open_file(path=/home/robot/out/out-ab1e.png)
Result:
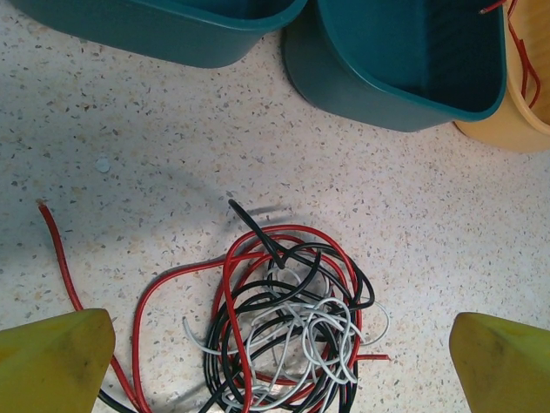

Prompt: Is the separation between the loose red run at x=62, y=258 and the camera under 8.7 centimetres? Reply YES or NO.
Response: NO

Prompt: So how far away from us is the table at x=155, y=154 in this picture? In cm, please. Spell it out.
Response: Nineteen centimetres

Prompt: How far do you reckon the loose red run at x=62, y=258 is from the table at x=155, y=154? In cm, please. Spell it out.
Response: Seven centimetres

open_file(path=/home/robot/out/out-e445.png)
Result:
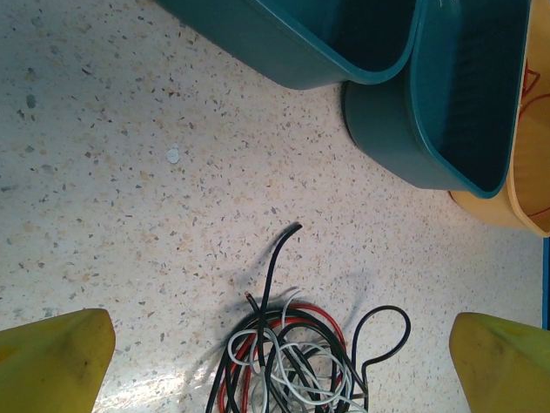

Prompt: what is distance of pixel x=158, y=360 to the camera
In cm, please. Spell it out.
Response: Seventeen centimetres

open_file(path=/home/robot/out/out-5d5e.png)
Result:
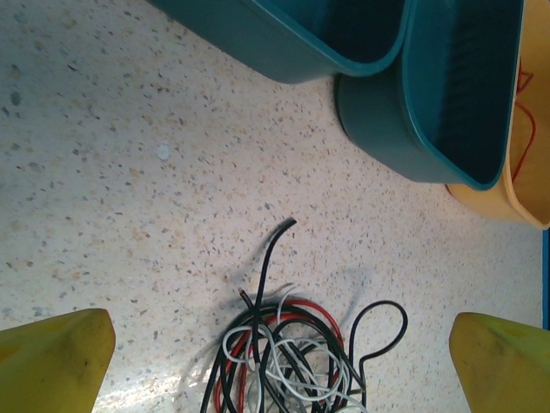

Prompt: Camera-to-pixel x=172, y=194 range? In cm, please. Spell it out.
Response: Eighteen centimetres

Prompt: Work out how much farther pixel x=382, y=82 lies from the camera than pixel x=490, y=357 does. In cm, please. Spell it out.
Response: Thirteen centimetres

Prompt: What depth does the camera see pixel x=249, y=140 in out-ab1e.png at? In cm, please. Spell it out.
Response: Twenty-two centimetres

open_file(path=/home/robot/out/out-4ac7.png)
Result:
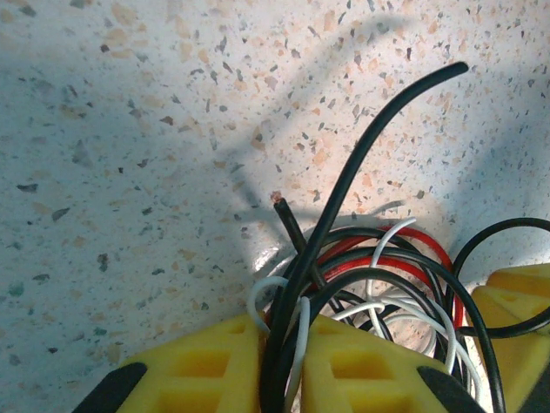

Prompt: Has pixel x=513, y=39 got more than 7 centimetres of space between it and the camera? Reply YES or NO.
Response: YES

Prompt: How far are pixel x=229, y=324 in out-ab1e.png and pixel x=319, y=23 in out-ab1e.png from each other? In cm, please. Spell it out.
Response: Seventeen centimetres

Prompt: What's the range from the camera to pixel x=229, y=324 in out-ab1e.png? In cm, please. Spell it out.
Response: Nineteen centimetres

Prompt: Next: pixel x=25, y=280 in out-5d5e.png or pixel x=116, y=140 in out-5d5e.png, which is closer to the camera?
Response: Pixel x=25, y=280 in out-5d5e.png

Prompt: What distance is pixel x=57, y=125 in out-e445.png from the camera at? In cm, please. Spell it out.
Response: Fifteen centimetres

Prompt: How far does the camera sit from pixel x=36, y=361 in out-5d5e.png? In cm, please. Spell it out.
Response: Seven centimetres

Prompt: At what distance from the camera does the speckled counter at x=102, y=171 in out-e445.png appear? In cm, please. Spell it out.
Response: Sixteen centimetres

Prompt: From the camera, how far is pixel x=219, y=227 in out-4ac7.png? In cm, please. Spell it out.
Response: Nine centimetres

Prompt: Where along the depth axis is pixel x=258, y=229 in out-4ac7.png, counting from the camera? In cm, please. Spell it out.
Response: Nine centimetres

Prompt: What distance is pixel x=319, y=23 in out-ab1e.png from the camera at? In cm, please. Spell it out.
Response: Eighteen centimetres

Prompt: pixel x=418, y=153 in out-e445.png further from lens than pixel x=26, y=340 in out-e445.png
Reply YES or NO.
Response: YES

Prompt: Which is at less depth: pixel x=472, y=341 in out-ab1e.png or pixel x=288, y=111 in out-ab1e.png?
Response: Pixel x=472, y=341 in out-ab1e.png

